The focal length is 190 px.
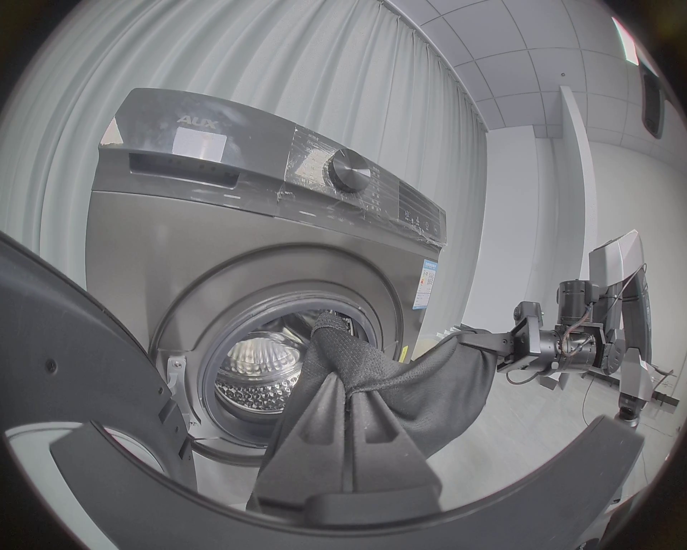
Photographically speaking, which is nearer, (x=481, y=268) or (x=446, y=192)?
(x=446, y=192)

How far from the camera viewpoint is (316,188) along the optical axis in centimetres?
20.7

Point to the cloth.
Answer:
(402, 387)

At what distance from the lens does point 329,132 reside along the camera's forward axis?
2.395 feet

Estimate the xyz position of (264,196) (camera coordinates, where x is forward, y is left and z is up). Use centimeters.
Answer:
(18.4, 8.5, 8.4)

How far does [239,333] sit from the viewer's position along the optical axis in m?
0.204

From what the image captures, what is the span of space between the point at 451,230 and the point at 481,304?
1.204m

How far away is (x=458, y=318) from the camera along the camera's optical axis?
6.853ft

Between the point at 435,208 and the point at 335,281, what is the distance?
0.283 metres

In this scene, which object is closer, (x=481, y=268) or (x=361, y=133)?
(x=361, y=133)

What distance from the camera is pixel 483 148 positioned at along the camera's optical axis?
1.822 metres

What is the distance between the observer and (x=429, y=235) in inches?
13.82

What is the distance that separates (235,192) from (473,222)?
2.338 metres

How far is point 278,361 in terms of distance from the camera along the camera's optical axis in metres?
0.547

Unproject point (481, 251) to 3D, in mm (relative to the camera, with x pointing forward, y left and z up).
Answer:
(2035, -1777, 292)

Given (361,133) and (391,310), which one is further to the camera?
(361,133)

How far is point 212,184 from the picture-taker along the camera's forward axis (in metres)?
0.153

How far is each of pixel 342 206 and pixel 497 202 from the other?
2.707m
